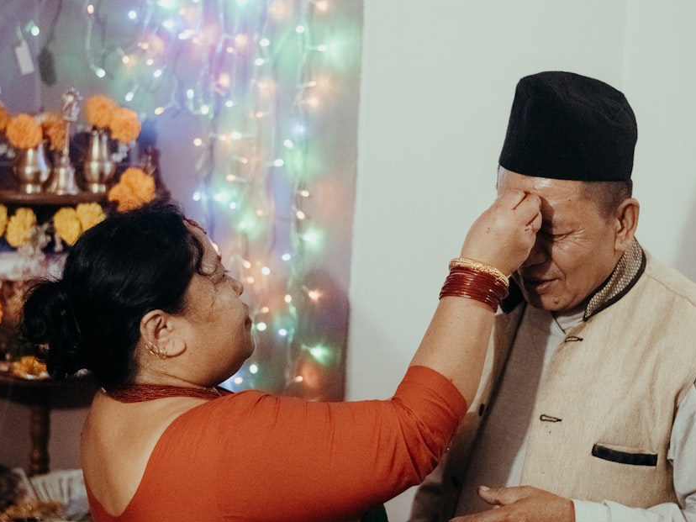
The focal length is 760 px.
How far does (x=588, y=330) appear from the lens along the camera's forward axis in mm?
1581

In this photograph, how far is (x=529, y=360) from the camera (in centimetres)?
171

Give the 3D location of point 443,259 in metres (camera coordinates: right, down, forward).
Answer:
(0.40, -0.01, 3.14)

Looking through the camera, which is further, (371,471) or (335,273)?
(335,273)

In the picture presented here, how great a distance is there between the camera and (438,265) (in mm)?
3149

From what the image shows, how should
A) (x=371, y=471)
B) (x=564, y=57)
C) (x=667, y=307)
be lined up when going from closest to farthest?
(x=371, y=471) → (x=667, y=307) → (x=564, y=57)

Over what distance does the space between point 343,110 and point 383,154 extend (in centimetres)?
26

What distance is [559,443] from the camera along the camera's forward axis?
59.3 inches

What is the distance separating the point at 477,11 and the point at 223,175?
4.10ft

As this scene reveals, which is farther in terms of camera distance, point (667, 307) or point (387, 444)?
point (667, 307)

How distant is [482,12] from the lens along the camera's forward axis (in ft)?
9.95

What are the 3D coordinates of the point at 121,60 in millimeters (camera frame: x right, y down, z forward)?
(-929, -821, 3144)

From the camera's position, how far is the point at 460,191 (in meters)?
3.11

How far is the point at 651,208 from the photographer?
8.85 ft

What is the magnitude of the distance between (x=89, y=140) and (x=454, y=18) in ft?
5.07

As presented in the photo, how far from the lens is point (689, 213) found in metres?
2.51

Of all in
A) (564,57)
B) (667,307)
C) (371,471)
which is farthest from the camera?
(564,57)

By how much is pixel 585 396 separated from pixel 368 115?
1.92m

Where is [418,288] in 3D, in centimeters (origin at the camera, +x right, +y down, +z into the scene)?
(30, 12, 318)

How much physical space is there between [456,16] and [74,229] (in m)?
1.74

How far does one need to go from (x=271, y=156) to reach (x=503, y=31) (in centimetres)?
108

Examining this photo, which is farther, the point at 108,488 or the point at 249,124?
the point at 249,124

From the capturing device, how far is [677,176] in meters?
2.58
